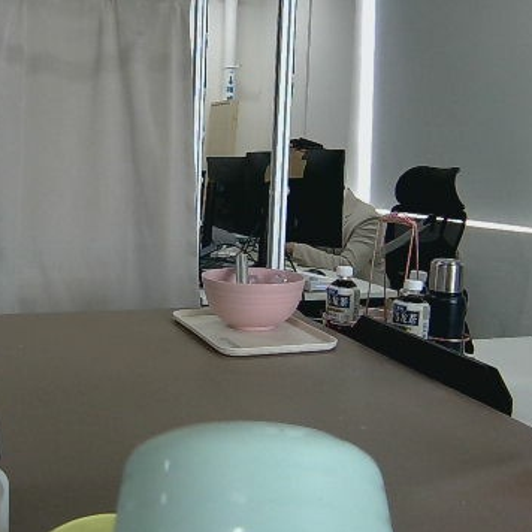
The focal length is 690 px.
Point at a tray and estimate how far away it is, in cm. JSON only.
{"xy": [296, 335], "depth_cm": 124.0}
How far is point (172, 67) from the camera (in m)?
2.00
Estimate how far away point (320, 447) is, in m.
0.14
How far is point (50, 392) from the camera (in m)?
0.92
